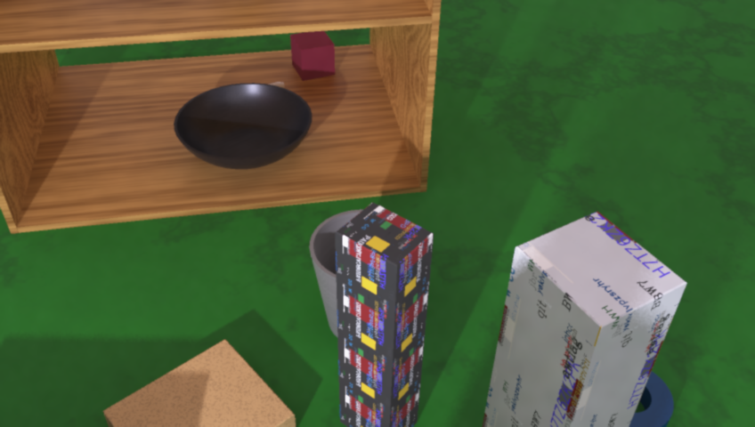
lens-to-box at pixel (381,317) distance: 0.467 meters
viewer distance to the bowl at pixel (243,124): 0.858 meters
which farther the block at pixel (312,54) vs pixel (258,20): The block at pixel (312,54)
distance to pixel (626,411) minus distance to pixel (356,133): -0.369 meters
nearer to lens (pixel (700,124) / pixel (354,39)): Pixel (700,124)
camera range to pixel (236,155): 0.816 meters
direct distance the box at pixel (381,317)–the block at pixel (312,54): 0.528 meters
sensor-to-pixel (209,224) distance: 0.747 meters
